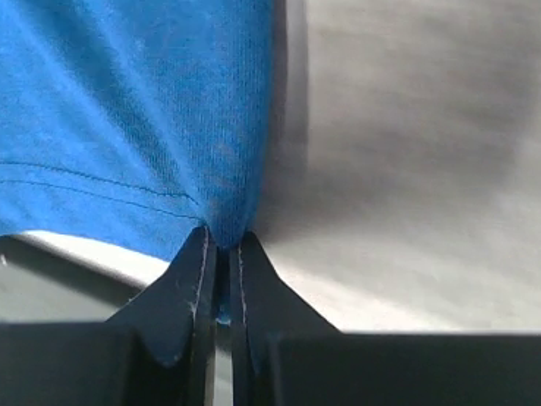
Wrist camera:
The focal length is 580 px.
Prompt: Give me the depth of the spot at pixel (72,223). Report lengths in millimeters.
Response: ~167 mm

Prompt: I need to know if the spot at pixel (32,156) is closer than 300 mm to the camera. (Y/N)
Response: Y

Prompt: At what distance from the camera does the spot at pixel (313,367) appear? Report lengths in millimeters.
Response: ~41 mm

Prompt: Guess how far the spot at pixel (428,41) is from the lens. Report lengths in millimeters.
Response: ~105 mm

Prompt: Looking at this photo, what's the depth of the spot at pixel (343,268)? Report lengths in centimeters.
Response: ~14.6 cm

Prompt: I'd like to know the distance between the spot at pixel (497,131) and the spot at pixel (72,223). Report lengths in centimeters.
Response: ~11.8 cm

